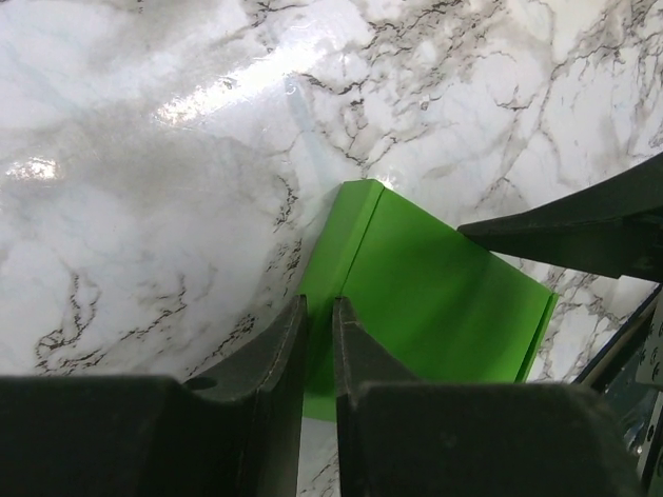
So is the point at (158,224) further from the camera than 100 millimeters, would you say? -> Yes.
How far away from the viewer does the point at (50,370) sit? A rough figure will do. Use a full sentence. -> The distance between the lens and the point at (50,370) is 129 millimeters.
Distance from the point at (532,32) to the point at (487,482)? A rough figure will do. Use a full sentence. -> The straight-line distance between the point at (487,482) and the point at (532,32) is 256 millimeters.
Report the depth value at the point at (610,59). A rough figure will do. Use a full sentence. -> From where the picture was taken, the point at (610,59) is about 262 millimeters away.
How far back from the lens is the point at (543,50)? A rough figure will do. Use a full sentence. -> From the viewpoint of this photo, the point at (543,50) is 228 millimeters away.
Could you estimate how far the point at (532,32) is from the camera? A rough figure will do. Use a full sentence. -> The distance from the camera to the point at (532,32) comes out to 223 millimeters.
